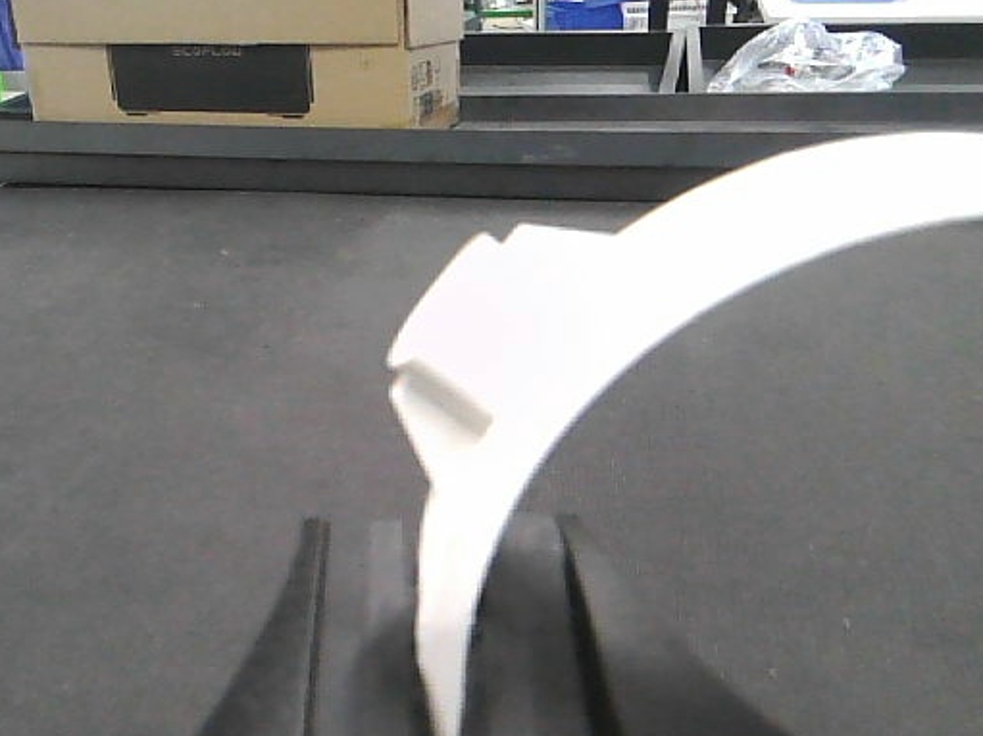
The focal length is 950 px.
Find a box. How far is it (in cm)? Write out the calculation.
Position in the image: (233, 18)
Edges: (14, 18), (460, 18)
Size in the image = 460 − 14 = 446 px
Real size ≈ 50.8 cm
Depth = focal length × real size ÷ size in the image = 950 × 50.8 ÷ 446 = 108.2 cm
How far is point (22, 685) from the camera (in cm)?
48.2
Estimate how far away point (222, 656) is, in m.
0.491
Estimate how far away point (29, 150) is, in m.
1.131
